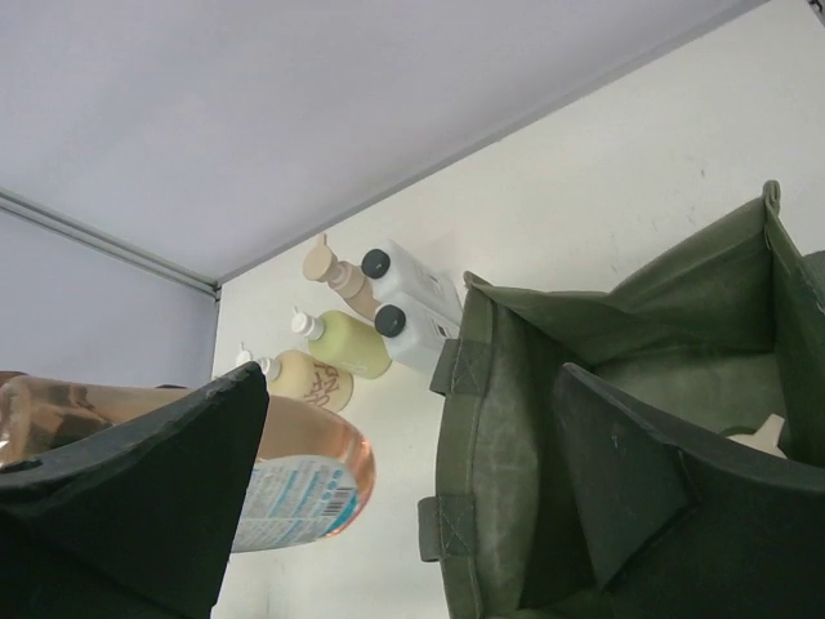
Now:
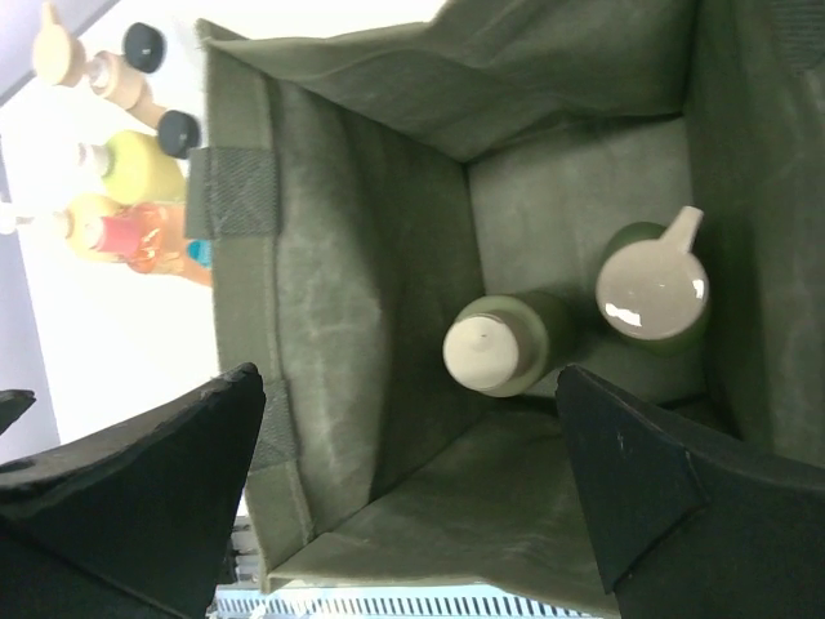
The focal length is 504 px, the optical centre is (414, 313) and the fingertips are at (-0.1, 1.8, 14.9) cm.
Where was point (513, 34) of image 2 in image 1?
[651, 297]
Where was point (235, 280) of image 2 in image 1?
[455, 421]
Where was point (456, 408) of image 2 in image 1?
[582, 564]
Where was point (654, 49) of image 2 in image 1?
[744, 310]
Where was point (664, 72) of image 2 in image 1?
[753, 323]
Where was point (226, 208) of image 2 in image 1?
[459, 375]
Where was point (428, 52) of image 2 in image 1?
[599, 302]
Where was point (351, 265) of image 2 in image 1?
[522, 425]
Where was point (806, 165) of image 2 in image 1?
out of view
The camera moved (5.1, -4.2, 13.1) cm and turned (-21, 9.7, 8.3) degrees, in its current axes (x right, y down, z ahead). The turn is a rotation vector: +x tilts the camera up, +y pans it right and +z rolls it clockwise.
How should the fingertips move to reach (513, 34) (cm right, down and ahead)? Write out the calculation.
Same point in image 1: (651, 297)
Lens distortion: too large to triangulate
Estimated depth ≈ 19.2 cm
Right of the camera ≈ 3.8 cm
Down from the camera ≈ -10.8 cm
Offset = (right, down, depth) - fingertips = (3.8, -10.8, 19.2) - (-0.1, 1.8, 14.9) = (3.9, -12.6, 4.3) cm
Would the fingertips close on that exact spot? no
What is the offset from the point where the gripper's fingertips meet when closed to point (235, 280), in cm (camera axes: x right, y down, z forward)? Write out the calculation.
Same point in image 1: (455, 421)
Lens distortion: small
With the camera's turn undone = (455, 421) rotated by (21, -9.7, -8.3) degrees = (370, 233)
Disparity in x = 370 - 235 = 135 px
Pixels from centre = 370 - 414 = -44 px
Depth = (focal length * move right - pixels from centre * move ahead) / disparity = (504 * 5.1 - (-44) * 13.1) / 135 = (2570.4 - (-576.4)) / 135 = 3146.8 / 135 = 23.3 cm
Right of the camera = (x - centre x) * depth / focal length = (235 - 414) * 23.3 / 504 = -8.3 cm
Down from the camera = (y - centre y) * depth / focal length = (280 - 313) * 23.3 / 504 = -1.5 cm
Offset = (right, down, depth) - fingertips = (-8.3, -1.5, 23.3) - (-0.1, 1.8, 14.9) = (-8.2, -3.3, 8.4) cm
Would the fingertips close on that exact spot? no
